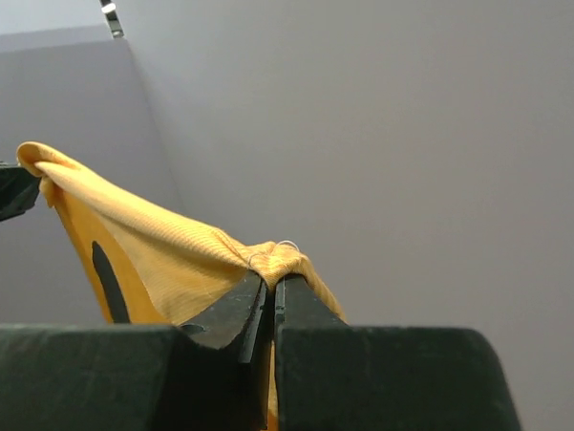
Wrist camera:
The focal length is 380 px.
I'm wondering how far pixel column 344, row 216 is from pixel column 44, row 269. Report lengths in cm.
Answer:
About 67.6cm
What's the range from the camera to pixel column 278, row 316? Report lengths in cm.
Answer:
About 8.5cm
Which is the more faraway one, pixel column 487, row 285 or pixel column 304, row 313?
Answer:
Pixel column 487, row 285
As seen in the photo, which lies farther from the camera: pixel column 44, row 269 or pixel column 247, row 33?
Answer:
Pixel column 44, row 269
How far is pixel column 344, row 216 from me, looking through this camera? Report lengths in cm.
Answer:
About 70.1cm
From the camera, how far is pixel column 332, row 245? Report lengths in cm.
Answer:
About 75.4cm
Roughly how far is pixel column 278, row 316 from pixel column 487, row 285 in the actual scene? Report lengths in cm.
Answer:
About 59.3cm
